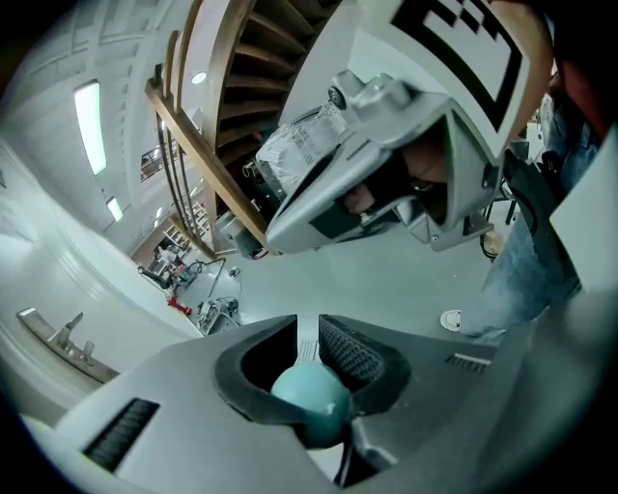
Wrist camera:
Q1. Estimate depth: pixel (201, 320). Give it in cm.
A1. Its depth is about 147.5 centimetres.

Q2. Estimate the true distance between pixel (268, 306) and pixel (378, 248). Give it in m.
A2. They're about 1.171 metres apart.

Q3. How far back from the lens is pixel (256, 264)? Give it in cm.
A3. 201.0 centimetres from the camera.

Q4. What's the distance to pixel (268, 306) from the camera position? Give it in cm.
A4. Somewhere near 136.5 centimetres.

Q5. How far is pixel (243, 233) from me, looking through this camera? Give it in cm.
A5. Estimated at 181.6 centimetres.

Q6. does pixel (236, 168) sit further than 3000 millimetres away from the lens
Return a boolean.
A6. False

